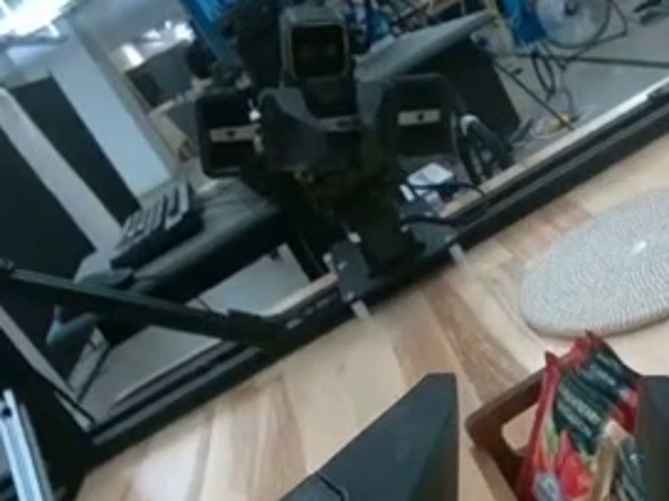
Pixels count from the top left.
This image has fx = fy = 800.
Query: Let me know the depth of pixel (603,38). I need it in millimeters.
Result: 4744 millimeters
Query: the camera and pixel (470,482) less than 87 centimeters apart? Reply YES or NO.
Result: YES
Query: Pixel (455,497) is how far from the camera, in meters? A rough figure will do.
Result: 0.09 meters
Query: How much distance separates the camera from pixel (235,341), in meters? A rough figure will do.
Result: 0.80 meters
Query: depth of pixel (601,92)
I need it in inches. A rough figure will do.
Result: 156 inches
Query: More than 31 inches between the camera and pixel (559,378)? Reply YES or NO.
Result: NO
